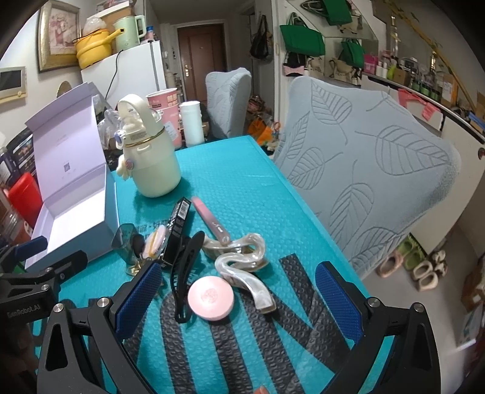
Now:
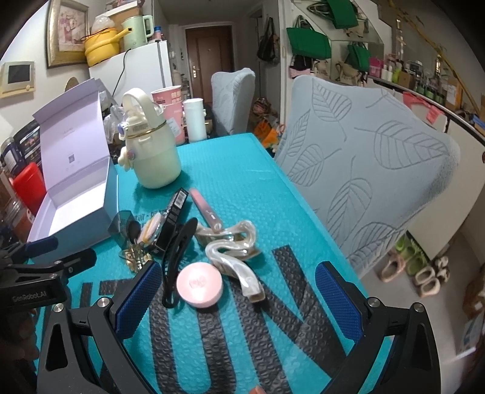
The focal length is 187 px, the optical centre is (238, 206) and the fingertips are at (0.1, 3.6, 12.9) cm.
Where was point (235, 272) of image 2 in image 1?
[247, 286]
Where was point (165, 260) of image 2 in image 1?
[173, 274]
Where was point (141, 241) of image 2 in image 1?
[147, 256]
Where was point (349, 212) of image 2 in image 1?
[351, 216]
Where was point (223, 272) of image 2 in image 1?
[233, 285]
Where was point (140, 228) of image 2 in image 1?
[144, 241]
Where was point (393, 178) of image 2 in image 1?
[394, 184]
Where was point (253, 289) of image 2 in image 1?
[266, 302]
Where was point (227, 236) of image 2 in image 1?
[235, 249]
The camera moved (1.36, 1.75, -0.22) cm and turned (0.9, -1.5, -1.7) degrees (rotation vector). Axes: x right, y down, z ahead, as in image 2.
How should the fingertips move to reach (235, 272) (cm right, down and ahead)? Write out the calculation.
Match in image 1: (247, 286)
Lens distortion: too large to triangulate
Depth ~ 17.1 cm
Right of the camera ~ -0.3 cm
Down from the camera ~ 6.3 cm
Offset = (right, down, depth) - fingertips = (-0.3, 6.3, 17.1) - (0.1, 3.6, 12.9) = (-0.4, 2.7, 4.2) cm
Between the fingers? no
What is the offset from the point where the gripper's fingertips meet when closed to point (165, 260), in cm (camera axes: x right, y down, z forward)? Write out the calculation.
Match in image 1: (173, 274)
Lens distortion: too large to triangulate
Depth ~ 20.7 cm
Right of the camera ~ -8.9 cm
Down from the camera ~ 6.5 cm
Offset = (right, down, depth) - fingertips = (-8.9, 6.5, 20.7) - (0.1, 3.6, 12.9) = (-9.0, 2.9, 7.8) cm
Between the fingers? no
